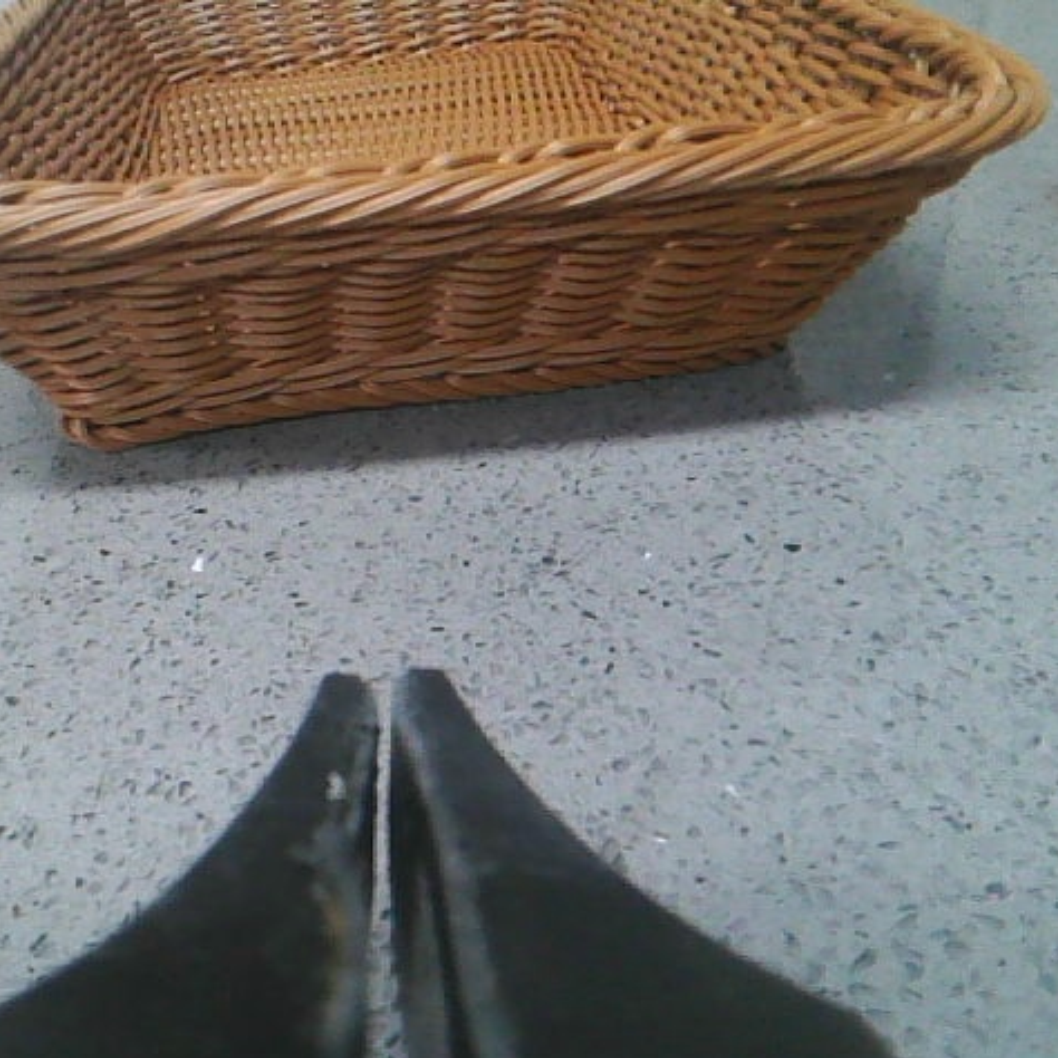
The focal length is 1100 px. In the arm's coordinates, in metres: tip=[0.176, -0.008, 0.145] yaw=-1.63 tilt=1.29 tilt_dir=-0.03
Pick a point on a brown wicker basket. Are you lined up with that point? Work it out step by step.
Brown wicker basket: at (418, 244)
Where the gripper would land, going straight down: (385, 1008)
Error right in the image ≈ 0.009 m
Error up in the image ≈ 0.121 m
Image right, in the arm's axes = (cos(yaw), sin(yaw)) = (cos(-1.63), sin(-1.63)) = (-0.059, -0.998)
Image up, in the arm's axes = (-sin(yaw), cos(yaw)) = (0.998, -0.059)
Move = error right × image right + error up × image up = 0.009 × (-0.059, -0.998) + 0.121 × (0.998, -0.059) = (0.120, -0.016) m
New position = tip + move = (0.176, -0.008) + (0.120, -0.016) = (0.296, -0.024) m
Distance to move = √(0.120² + (-0.016)²) = 0.121 m
Lined up (within 0.02 m)? 0.121 ≥ 0.02, so no
